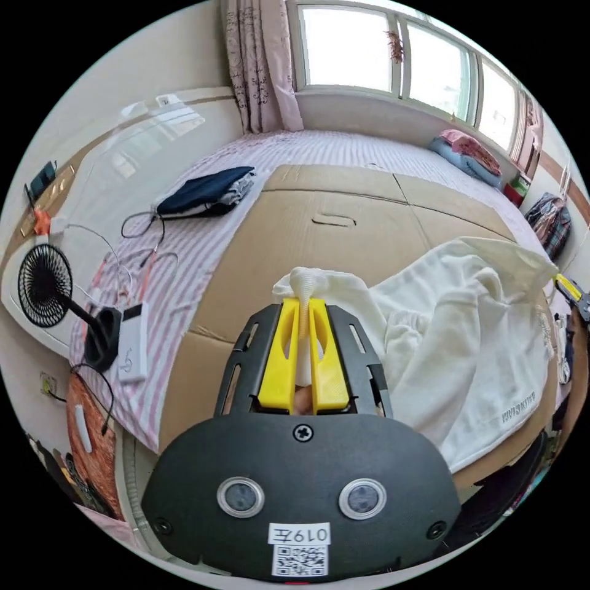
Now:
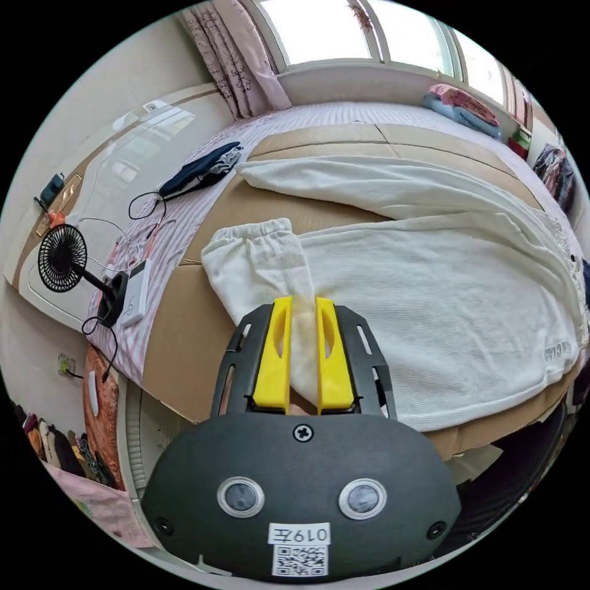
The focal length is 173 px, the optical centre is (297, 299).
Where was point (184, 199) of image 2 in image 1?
[186, 226]
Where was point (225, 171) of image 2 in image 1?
[236, 202]
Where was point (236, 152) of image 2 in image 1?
[249, 180]
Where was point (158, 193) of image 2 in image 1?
[155, 209]
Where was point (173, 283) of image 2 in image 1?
[186, 353]
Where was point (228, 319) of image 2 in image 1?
hidden
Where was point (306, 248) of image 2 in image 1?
hidden
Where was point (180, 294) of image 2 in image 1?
[198, 372]
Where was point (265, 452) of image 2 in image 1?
on the gripper
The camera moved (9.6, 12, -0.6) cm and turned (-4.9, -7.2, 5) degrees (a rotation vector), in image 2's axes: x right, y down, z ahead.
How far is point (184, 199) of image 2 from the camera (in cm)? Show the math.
Match in image 1: (186, 226)
Lens distortion: too large to triangulate
Depth by eye ≈ 49.6 cm
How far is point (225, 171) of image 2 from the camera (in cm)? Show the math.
Match in image 1: (236, 202)
Lens distortion: too large to triangulate
Depth by eye ≈ 49.6 cm
